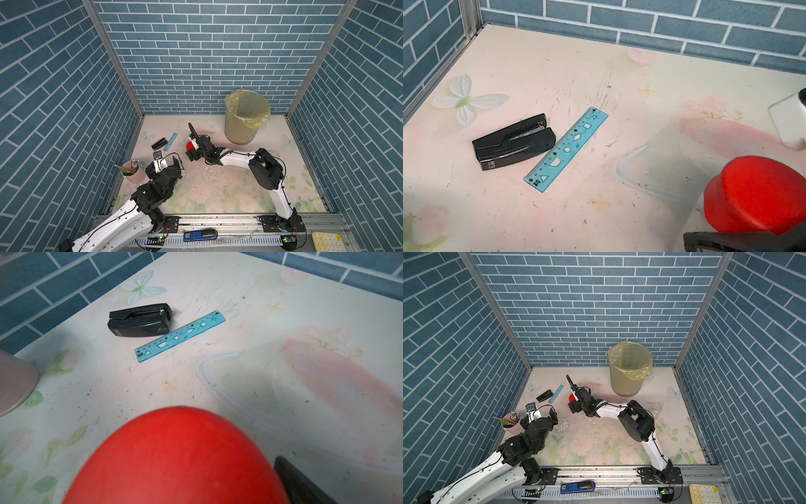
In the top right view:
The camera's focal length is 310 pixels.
Guess how far the point at column 762, row 247 is from the lens. (Unit: centimetres)
Answer:
20.4cm, roughly.
How far away from the viewer does the blue ruler @ column 565, row 151 sit? (Unit: centimetres)
Answer:
About 40.9cm.
how far away is the black stapler @ column 511, row 143 from the camera in this shot
(Unit: centimetres)
Answer:
The depth is 37.6cm.
50cm — is the red-capped jar @ column 755, row 200 closer than that to the camera? Yes or no?
Answer:
yes
How do the point at column 748, row 12 and the point at column 472, row 138 compare, which is closer to the camera?
Answer:
The point at column 472, row 138 is closer to the camera.
what depth is the point at column 624, row 226 at
(Unit: centimetres)
Answer:
Looks like 35.5cm.
Work out how far the red-capped jar @ column 755, row 200 is from the black stapler @ column 511, row 143. (Unit: centimetres)
Answer:
The distance is about 25.9cm.
Find the distance between the point at column 712, row 197 and the camera. (Unit: centimetres)
Answer:
The point at column 712, row 197 sits about 24.8cm away.
